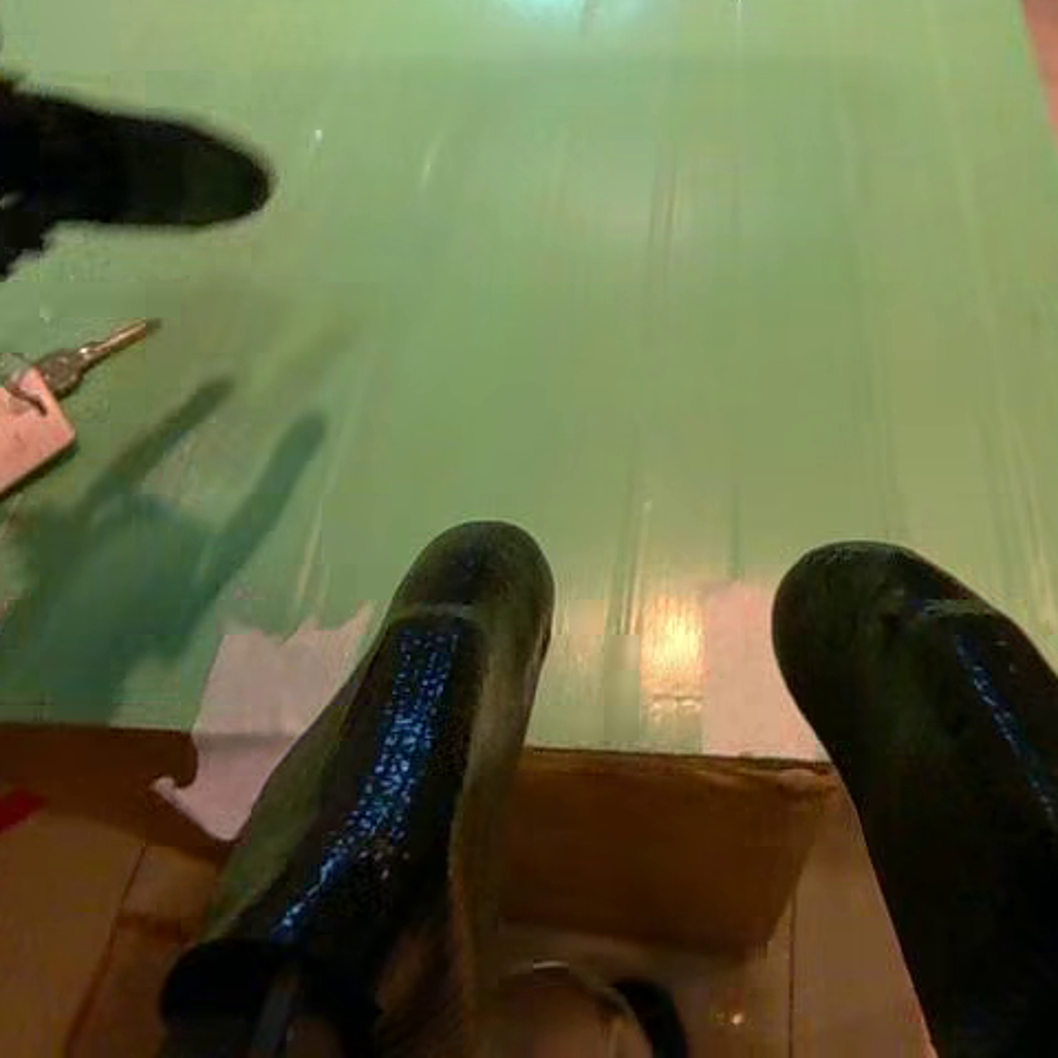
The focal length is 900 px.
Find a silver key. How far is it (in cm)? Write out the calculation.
Pixel: (62, 369)
Edge pixels: (45, 380), (157, 323)
Apparent size = sqrt((157 - 45)**2 + (380 - 323)**2) = 126 px
Real size ~ 4.6 cm
Distance = focal length * real size / apparent size = 900 * 4.6 / 126 = 32.9 cm
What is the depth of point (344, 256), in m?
0.365
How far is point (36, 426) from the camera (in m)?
0.326
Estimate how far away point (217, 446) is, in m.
0.315
